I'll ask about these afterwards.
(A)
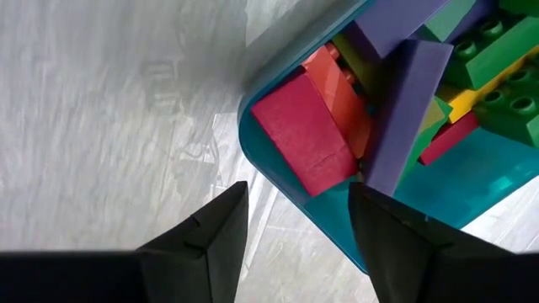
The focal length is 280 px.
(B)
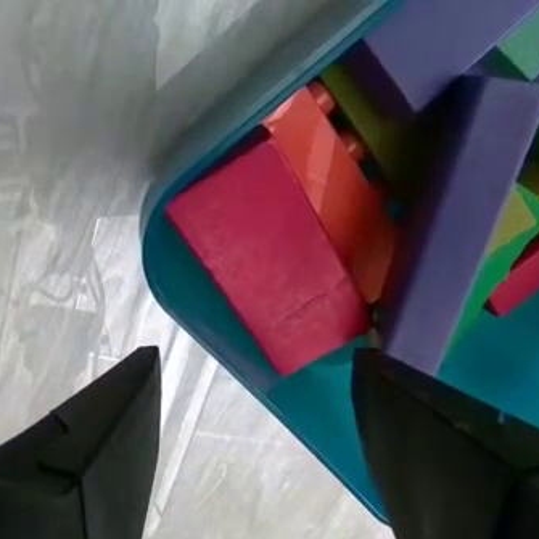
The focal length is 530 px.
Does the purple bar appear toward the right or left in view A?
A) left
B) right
B)
